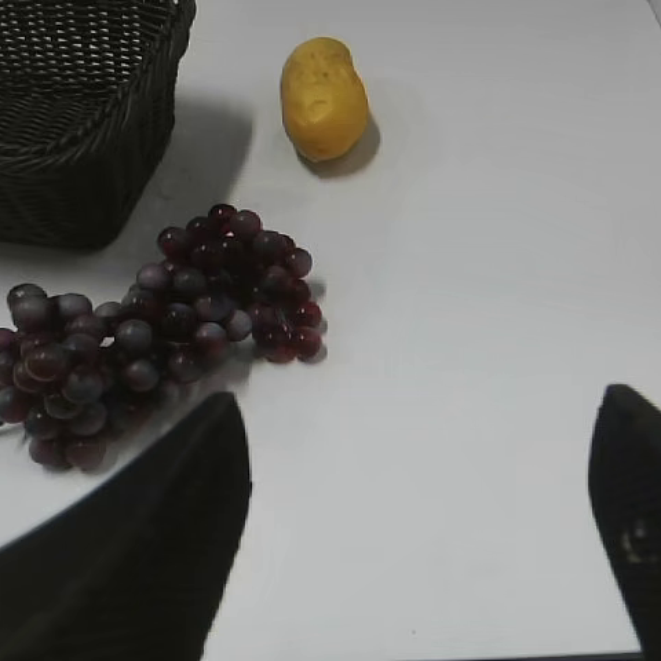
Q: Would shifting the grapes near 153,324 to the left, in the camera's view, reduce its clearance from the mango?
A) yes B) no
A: B
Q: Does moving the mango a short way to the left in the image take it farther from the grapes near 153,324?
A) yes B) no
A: B
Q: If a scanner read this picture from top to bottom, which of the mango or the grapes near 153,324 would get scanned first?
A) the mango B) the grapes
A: A
